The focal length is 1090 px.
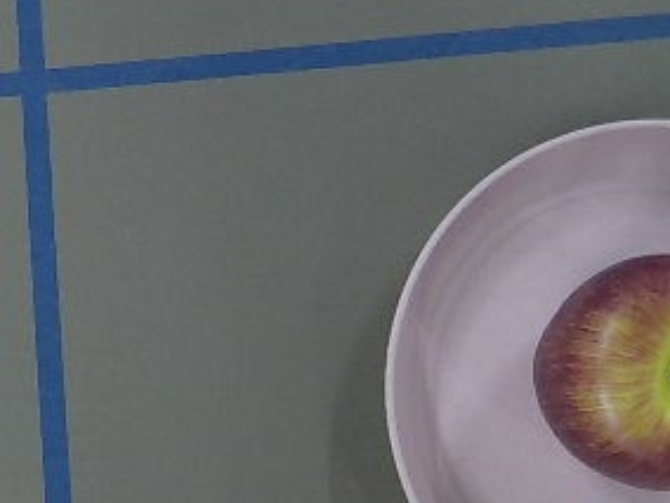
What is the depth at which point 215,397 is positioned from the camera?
41.4 centimetres

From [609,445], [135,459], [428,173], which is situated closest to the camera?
[609,445]

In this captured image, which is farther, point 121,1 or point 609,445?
point 121,1

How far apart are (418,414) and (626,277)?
3.54 inches

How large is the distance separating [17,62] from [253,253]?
0.123m

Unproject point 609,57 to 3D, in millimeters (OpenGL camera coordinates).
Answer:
(107, 76, -448)

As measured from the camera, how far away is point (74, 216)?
1.390 feet

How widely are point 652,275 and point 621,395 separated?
41 millimetres

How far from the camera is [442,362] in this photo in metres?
0.414

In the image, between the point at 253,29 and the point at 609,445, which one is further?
the point at 253,29

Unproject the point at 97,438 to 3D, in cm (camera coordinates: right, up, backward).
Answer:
(-9.0, -7.1, -40.8)

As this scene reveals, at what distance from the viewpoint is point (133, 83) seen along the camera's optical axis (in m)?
0.435

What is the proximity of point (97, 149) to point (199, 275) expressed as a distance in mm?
65

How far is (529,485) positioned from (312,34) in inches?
7.62

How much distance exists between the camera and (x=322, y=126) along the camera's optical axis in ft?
1.431

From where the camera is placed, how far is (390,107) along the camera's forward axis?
17.29 inches

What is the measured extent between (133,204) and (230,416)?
9.1 centimetres

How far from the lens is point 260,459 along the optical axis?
0.410 m

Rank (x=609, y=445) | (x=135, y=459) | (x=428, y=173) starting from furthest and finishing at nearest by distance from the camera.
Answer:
1. (x=428, y=173)
2. (x=135, y=459)
3. (x=609, y=445)

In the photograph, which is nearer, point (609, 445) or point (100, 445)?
point (609, 445)

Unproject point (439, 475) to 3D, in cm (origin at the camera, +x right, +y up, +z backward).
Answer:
(3.8, -8.2, -40.4)

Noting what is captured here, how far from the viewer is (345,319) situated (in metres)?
0.422

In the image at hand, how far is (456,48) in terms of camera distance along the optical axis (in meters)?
0.445
